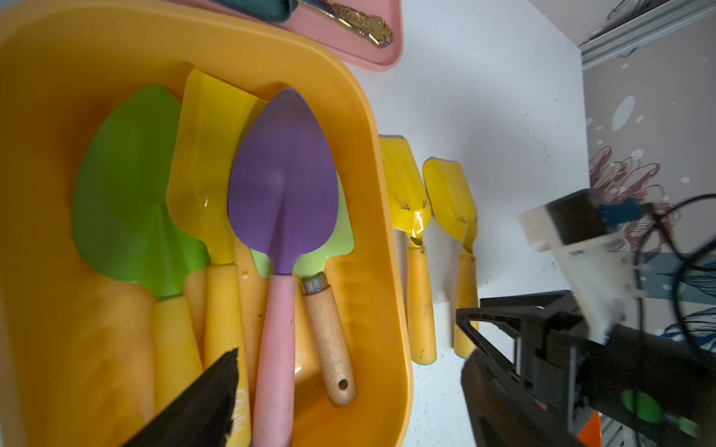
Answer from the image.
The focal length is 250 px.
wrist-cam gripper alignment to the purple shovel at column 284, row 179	left 4.4 centimeters and up 3.6 centimeters
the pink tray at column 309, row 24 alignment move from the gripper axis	left 3.6 centimeters and up 12.8 centimeters
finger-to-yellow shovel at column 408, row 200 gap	14.9 centimeters
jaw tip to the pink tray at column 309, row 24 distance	23.0 centimeters
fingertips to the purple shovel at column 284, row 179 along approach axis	9.3 centimeters
